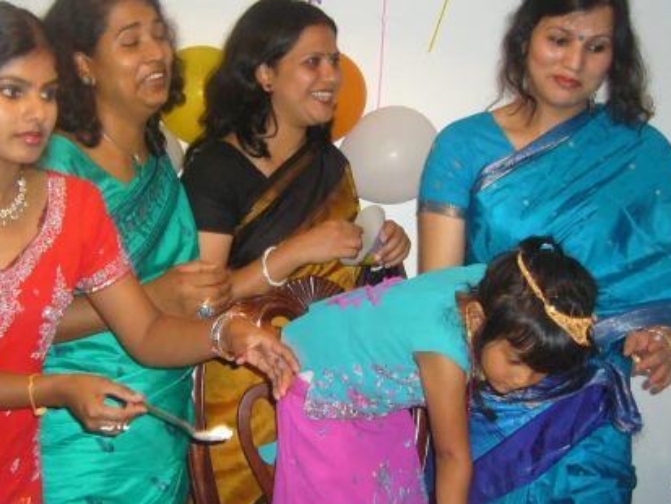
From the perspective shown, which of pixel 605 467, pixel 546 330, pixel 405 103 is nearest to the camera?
pixel 546 330

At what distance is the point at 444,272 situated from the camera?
1.92 m

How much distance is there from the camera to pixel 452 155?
7.19 feet

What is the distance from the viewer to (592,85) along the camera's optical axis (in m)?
2.17

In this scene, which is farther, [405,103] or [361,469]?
[405,103]

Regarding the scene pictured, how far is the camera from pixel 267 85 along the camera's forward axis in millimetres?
2252

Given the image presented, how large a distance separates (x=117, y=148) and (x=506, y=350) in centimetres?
99

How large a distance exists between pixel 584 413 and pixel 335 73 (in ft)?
3.35

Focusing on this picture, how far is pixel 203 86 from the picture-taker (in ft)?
7.91

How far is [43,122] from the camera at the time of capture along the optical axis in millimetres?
1549

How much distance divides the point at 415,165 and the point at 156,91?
2.93 ft

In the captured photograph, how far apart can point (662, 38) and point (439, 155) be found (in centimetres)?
123

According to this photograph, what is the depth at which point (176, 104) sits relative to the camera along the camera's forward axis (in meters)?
2.28

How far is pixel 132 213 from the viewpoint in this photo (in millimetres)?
1987

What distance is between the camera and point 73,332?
6.22 feet

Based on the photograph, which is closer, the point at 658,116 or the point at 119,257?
the point at 119,257

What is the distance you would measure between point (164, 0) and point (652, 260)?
1.57m

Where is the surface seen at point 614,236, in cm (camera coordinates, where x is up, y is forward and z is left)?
(4, 220, -68)

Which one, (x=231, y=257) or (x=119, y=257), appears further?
(x=231, y=257)

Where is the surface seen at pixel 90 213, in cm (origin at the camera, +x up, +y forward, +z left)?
(8, 176, 51)

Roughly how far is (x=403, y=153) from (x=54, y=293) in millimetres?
1203

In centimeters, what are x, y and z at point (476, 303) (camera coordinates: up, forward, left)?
(-11, 184, -29)

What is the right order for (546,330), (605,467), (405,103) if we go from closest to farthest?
(546,330) < (605,467) < (405,103)
